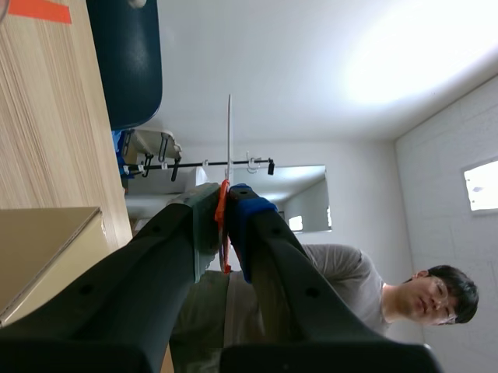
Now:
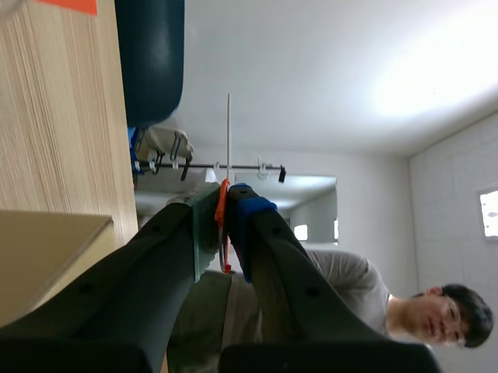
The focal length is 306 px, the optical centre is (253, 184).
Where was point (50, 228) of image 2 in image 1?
[45, 222]
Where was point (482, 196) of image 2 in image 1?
[466, 172]
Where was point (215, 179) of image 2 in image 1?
[206, 178]
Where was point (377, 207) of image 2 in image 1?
[367, 192]
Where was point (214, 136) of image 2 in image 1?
[201, 134]
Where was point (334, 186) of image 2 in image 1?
[324, 174]
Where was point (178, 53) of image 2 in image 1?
[155, 54]
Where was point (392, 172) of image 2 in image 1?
[379, 156]
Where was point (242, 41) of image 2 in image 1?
[220, 38]
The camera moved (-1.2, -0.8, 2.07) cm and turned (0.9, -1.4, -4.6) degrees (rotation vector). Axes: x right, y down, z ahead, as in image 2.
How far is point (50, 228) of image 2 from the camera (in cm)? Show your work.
Match in image 1: (45, 222)
Lens distortion: small
Without the rotation = (45, 222) rotated by (-0.9, 1.4, 4.6) degrees = (53, 210)
Disparity in y = 210 - 228 = -18 px
Pixels from centre = 210 - 184 = 26 px
Depth = (focal length · move down - pixels from centre · move ahead) / disparity = (306 · (-0.8) - 26 · 2.07) / (-18) = (-244.8 - 53.82) / (-18) = -298.62 / (-18) = 16.6 cm
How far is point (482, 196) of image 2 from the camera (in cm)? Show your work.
Match in image 1: (466, 172)
Lens distortion: small
Without the rotation = (466, 172) rotated by (-0.9, 1.4, 4.6) degrees = (477, 194)
Disparity in x = 477 - 482 = -5 px, too small to triangulate
Depth ≈ 184.1 cm
